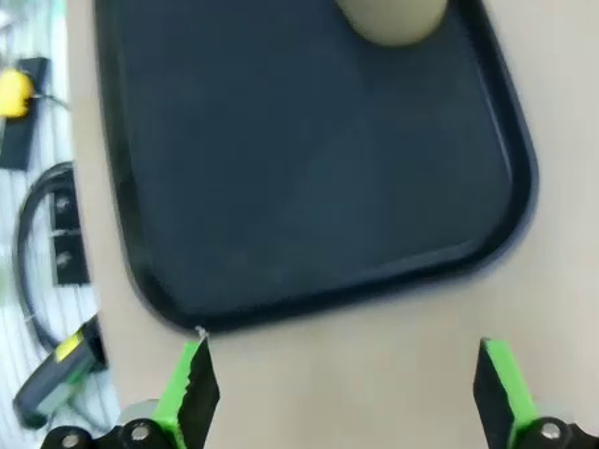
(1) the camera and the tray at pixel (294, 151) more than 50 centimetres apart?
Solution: no
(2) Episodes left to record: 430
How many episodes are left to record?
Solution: 430 episodes
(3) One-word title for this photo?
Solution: Tray
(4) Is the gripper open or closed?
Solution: Open
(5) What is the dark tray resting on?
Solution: A pale, beige surface
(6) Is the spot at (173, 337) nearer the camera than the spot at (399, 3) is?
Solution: no
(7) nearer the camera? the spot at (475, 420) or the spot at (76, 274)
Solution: the spot at (475, 420)
